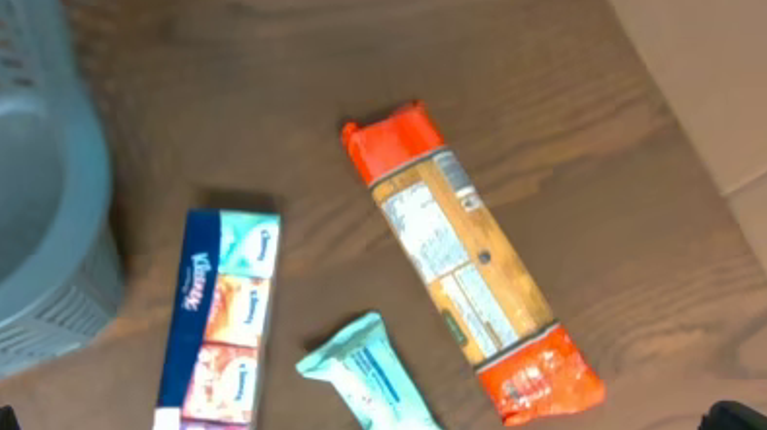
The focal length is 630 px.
Q: Grasp planning: width of the orange packet seen at (536, 376) in centimeters? Leave out the unit.
A: 8.4
Q: Longest side of the orange packet seen at (536, 376) — how long in centimeters? Leave out the unit.
A: 29.3
